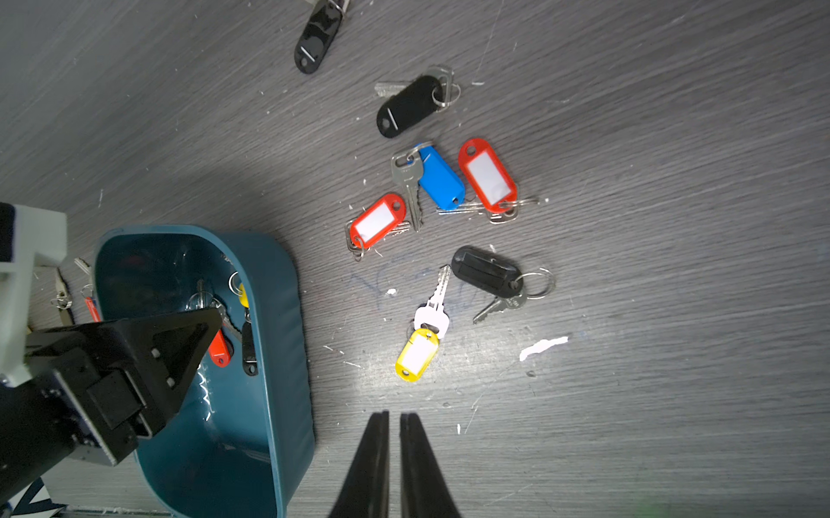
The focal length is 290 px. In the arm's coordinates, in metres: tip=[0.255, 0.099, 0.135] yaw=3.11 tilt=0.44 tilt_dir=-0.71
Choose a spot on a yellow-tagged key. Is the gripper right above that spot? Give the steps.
Yellow-tagged key: at (419, 351)
Spot straight below the gripper: (464, 301)
Offset right in the picture: about -0.032 m
Offset up in the picture: about -0.040 m
Picture right, in the arm's axes = (cos(yaw), sin(yaw)) = (cos(3.11), sin(3.11)) = (-1.000, 0.032)
Picture up, in the arm's axes = (-sin(yaw), cos(yaw)) = (-0.032, -1.000)
Move = offset right * picture right + offset up * picture up = -0.032 * (-1.000, 0.032) + (-0.040) * (-0.032, -1.000) = (0.033, 0.039) m
Goal = tip + move = (0.255, 0.099) + (0.033, 0.039) = (0.288, 0.138) m
Length of the move = sqrt(0.033^2 + 0.039^2) = 0.051 m
Lined up (within 0.02 m)? 0.051 >= 0.02, so no
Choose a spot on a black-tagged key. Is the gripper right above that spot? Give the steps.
Black-tagged key: at (480, 268)
Spot straight below the gripper: (464, 301)
Offset right in the picture: about 0.010 m
Offset up in the picture: about 0.025 m
Picture right, in the arm's axes = (cos(yaw), sin(yaw)) = (cos(3.11), sin(3.11)) = (-1.000, 0.032)
Picture up, in the arm's axes = (-sin(yaw), cos(yaw)) = (-0.032, -1.000)
Move = offset right * picture right + offset up * picture up = 0.010 * (-1.000, 0.032) + 0.025 * (-0.032, -1.000) = (-0.011, -0.025) m
Goal = tip + move = (0.255, 0.099) + (-0.011, -0.025) = (0.244, 0.074) m
Length of the move = sqrt((-0.011)^2 + (-0.025)^2) = 0.027 m
Lined up (within 0.02 m)? 0.027 >= 0.02, so no
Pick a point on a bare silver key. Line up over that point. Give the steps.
Bare silver key: at (430, 317)
Spot straight below the gripper: (464, 301)
Offset right in the picture: about -0.025 m
Offset up in the picture: about -0.014 m
Picture right, in the arm's axes = (cos(yaw), sin(yaw)) = (cos(3.11), sin(3.11)) = (-1.000, 0.032)
Picture up, in the arm's axes = (-sin(yaw), cos(yaw)) = (-0.032, -1.000)
Move = offset right * picture right + offset up * picture up = -0.025 * (-1.000, 0.032) + (-0.014) * (-0.032, -1.000) = (0.025, 0.013) m
Goal = tip + move = (0.255, 0.099) + (0.025, 0.013) = (0.280, 0.112) m
Length of the move = sqrt(0.025^2 + 0.013^2) = 0.028 m
Already lined up (within 0.02 m)? 0.028 >= 0.02, so no
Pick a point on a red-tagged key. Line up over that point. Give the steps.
Red-tagged key: at (480, 164)
Spot straight below the gripper: (464, 301)
Offset right in the picture: about 0.006 m
Offset up in the picture: about 0.089 m
Picture right, in the arm's axes = (cos(yaw), sin(yaw)) = (cos(3.11), sin(3.11)) = (-1.000, 0.032)
Picture up, in the arm's axes = (-sin(yaw), cos(yaw)) = (-0.032, -1.000)
Move = offset right * picture right + offset up * picture up = 0.006 * (-1.000, 0.032) + 0.089 * (-0.032, -1.000) = (-0.009, -0.089) m
Goal = tip + move = (0.255, 0.099) + (-0.009, -0.089) = (0.246, 0.010) m
Length of the move = sqrt((-0.009)^2 + (-0.089)^2) = 0.089 m
Already lined up (within 0.02 m)? 0.089 >= 0.02, so no
